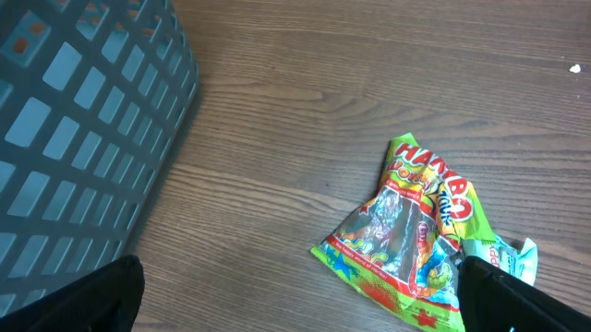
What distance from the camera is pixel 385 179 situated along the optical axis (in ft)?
0.960

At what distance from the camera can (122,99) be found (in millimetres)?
224

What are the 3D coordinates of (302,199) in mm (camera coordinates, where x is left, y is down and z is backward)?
(-5, 35, -324)

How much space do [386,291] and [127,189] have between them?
0.244 metres

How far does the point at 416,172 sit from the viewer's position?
11.24 inches

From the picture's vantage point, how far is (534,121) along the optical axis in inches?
12.87

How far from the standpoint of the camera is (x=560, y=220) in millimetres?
293

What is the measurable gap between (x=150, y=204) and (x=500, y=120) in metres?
0.402

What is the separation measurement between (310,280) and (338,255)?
4.3 centimetres

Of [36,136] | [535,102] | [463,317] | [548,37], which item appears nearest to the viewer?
[463,317]

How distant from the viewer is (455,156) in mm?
323

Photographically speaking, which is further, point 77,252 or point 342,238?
point 342,238

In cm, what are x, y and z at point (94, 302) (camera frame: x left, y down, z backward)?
(4.6, 3.1, -6.7)

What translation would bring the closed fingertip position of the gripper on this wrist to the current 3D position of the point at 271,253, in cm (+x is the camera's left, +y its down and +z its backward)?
(2.6, 5.5, -21.5)

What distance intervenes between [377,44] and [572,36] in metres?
0.228

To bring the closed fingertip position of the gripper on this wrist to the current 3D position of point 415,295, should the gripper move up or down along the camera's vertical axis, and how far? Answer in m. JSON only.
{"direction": "down", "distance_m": 0.076}

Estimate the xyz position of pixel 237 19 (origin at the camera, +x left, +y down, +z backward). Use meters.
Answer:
(0.082, -0.203, -0.410)

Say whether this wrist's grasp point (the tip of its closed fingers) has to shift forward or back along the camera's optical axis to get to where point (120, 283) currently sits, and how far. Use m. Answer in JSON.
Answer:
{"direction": "back", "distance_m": 0.020}

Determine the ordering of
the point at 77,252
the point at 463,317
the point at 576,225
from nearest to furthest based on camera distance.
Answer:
the point at 463,317
the point at 77,252
the point at 576,225

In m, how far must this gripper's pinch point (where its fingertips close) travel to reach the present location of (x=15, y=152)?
0.168

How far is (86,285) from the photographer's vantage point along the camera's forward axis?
0.222 ft

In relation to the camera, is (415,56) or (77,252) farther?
(415,56)

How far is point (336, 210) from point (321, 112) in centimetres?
11.8

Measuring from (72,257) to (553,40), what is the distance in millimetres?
540

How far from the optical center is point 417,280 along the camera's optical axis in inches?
10.15

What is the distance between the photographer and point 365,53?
37.4 centimetres

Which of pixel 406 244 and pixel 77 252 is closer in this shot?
pixel 77 252
